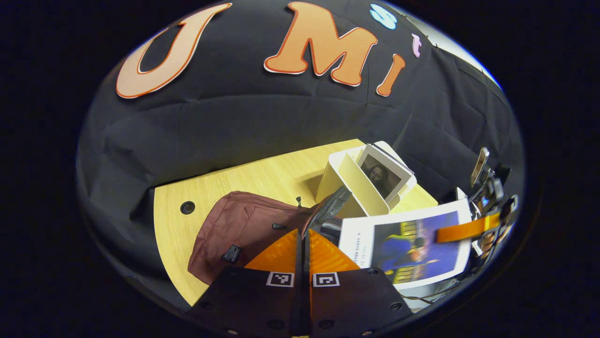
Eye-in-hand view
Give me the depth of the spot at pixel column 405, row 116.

877 mm.

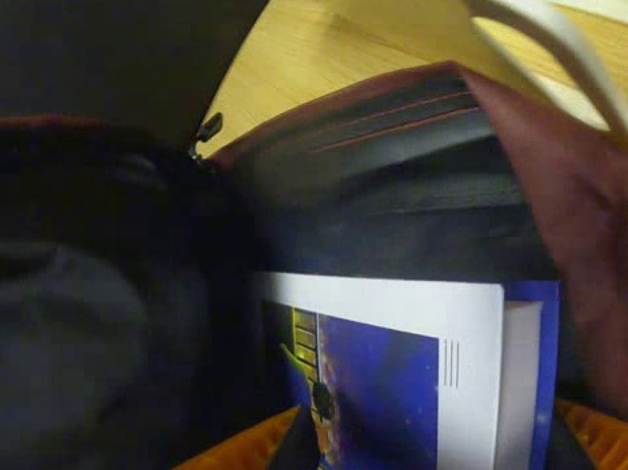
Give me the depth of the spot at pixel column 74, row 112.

392 mm.

